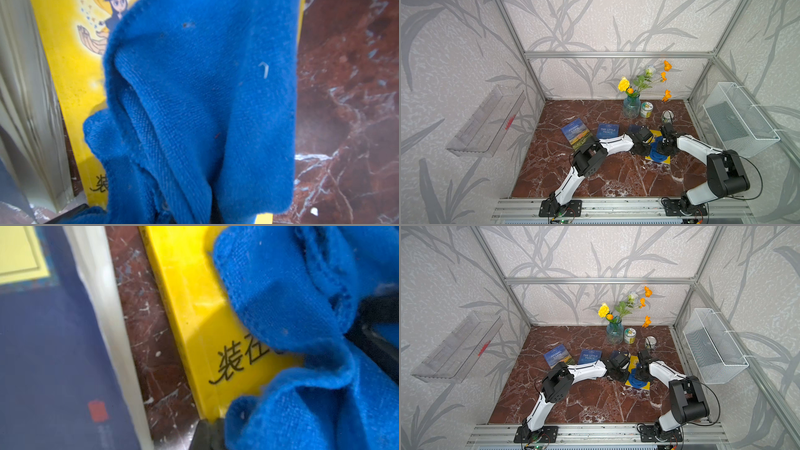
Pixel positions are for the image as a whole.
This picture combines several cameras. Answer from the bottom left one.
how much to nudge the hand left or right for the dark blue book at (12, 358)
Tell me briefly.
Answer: From here, 6.3 centimetres to the left.
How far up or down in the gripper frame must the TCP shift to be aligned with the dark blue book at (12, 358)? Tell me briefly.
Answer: Target offset 4.6 centimetres up.
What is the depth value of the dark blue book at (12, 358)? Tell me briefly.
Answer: Looks like 6.5 centimetres.
